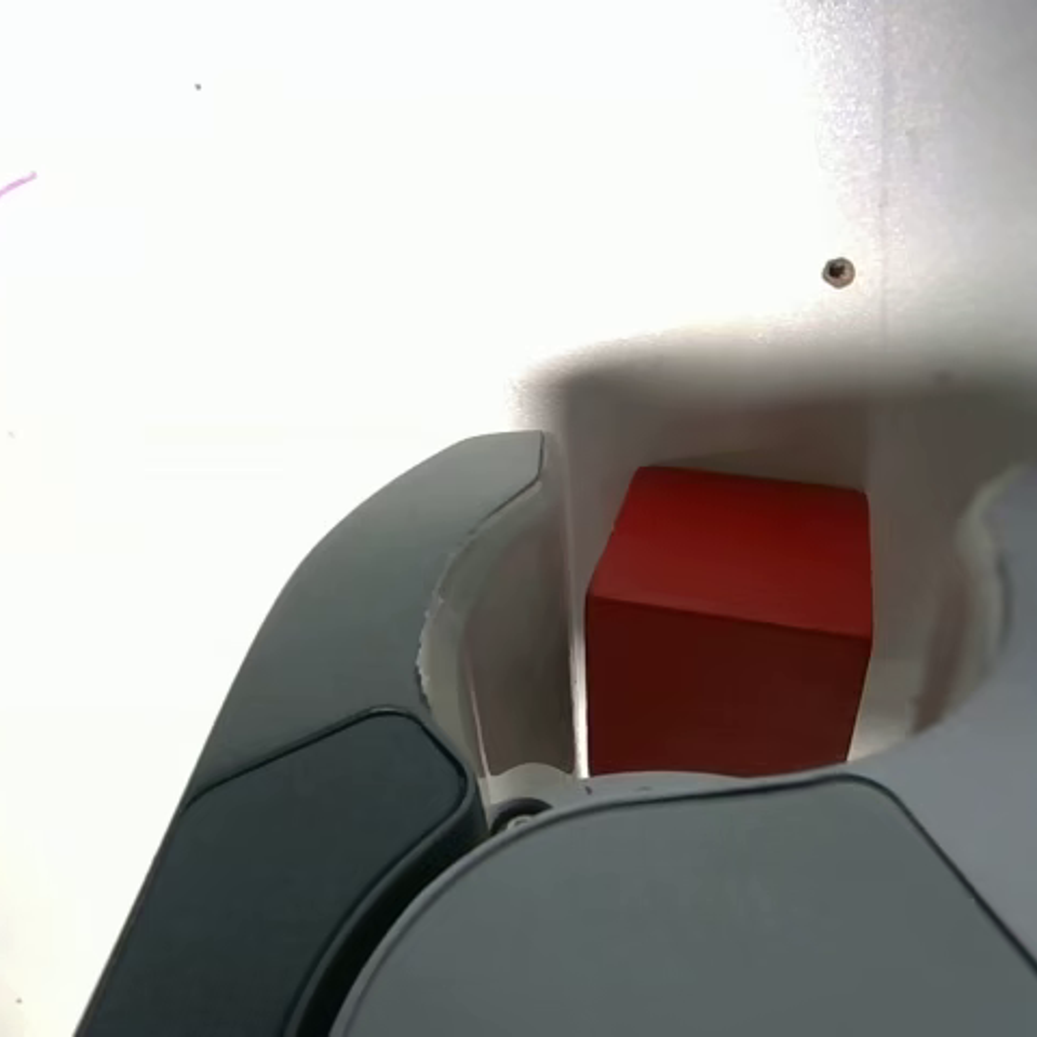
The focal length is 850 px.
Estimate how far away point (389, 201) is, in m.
0.143
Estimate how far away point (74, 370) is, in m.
0.184
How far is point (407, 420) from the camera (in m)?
0.165
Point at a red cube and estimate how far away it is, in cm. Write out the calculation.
Position in the image: (729, 593)
Opposite edges: (586, 620), (871, 624)
Size in the image = sqrt((871 - 586)**2 + (624 - 620)**2) = 285 px
Physical size ~ 4.1 cm
Distance = focal length * physical size / size in the image = 850 * 4.1 / 285 = 12.2 cm
